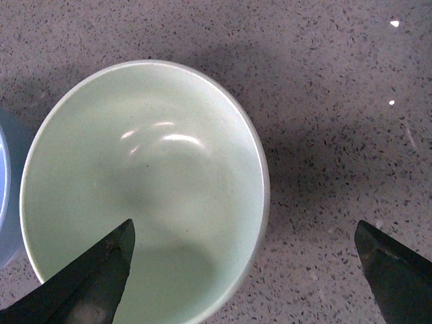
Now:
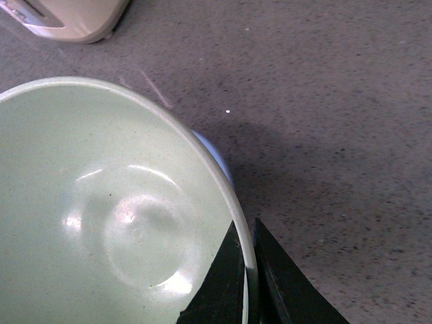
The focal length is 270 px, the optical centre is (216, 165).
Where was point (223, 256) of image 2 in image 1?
on the gripper
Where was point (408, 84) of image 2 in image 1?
out of view
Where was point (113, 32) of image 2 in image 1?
out of view
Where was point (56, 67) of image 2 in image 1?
out of view
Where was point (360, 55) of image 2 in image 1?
out of view
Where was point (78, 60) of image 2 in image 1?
out of view
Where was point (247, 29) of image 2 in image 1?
out of view
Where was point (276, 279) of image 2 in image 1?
on the gripper
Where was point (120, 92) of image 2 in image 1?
moved
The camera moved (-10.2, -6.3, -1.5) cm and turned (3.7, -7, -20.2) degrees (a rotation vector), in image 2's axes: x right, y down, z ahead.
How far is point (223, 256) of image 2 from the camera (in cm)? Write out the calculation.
In image 1: it moves with the camera, so can't triangulate
Depth: about 7.7 cm
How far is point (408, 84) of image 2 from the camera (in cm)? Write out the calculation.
In image 1: out of view, so can't triangulate
Depth: about 21.9 cm
